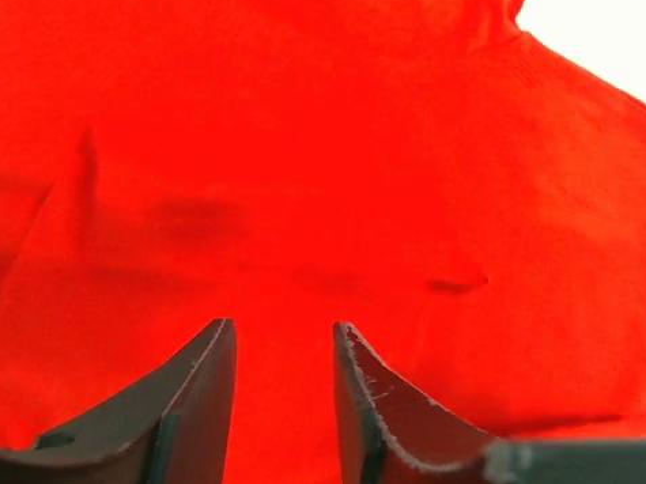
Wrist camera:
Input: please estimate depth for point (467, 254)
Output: Point (467, 254) sits about 10.3 inches away.
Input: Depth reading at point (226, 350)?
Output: Maybe 5.0 inches.
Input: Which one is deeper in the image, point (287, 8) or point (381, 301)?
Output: I think point (381, 301).
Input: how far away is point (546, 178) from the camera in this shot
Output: It's roughly 10.9 inches from the lens.
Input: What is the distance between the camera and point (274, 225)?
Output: About 8.3 inches from the camera.
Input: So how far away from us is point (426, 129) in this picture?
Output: Around 9.3 inches.
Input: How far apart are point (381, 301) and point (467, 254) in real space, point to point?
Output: Looks like 2.0 inches.
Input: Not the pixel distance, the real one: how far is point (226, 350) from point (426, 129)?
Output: ~5.9 inches
